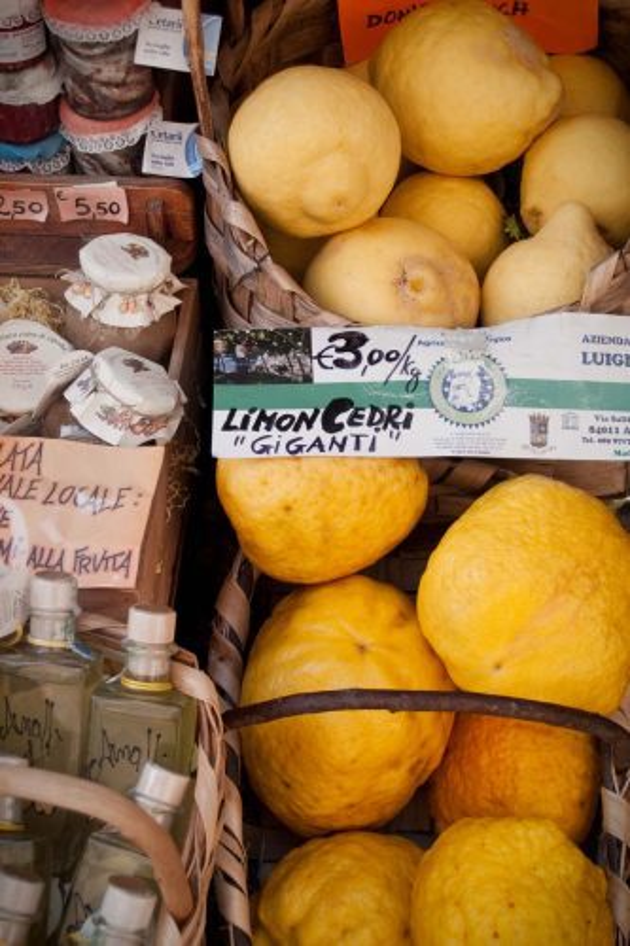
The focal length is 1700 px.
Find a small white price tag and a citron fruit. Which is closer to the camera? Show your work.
Small white price tag: at (171, 150), depth ≈ 123.3 cm
Citron fruit: at (341, 740), depth ≈ 103.9 cm
Depths: 103.9 < 123.3
Closer: citron fruit
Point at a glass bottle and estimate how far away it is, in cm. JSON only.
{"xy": [140, 708], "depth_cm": 92.6}
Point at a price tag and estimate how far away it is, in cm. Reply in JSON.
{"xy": [93, 203], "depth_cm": 123.9}
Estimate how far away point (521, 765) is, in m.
1.069
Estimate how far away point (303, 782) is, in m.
1.061
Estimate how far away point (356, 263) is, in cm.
113.5
